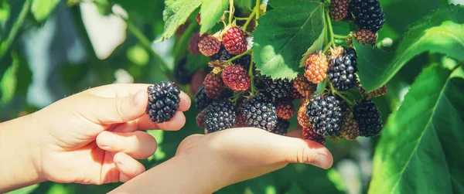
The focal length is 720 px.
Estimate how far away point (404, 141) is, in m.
0.398
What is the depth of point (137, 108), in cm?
55.5
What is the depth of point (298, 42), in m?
0.489
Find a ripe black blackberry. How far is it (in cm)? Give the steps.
Pixel: (343, 69)
Opposite edges: (339, 90), (347, 49)
Apparent span = sqrt((347 - 339)^2 + (90 - 49)^2) = 42 px
Physical span ≈ 2.7 cm
Depth = focal length * physical span / apparent span = 720 * 2.7 / 42 = 46.3 cm
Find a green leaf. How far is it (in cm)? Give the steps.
Pixel: (414, 44)
Opposite edges: (359, 75), (463, 20)
Apparent span = sqrt((463 - 359)^2 + (75 - 20)^2) = 118 px
Physical span ≈ 7.0 cm
Depth = focal length * physical span / apparent span = 720 * 7.0 / 118 = 42.7 cm
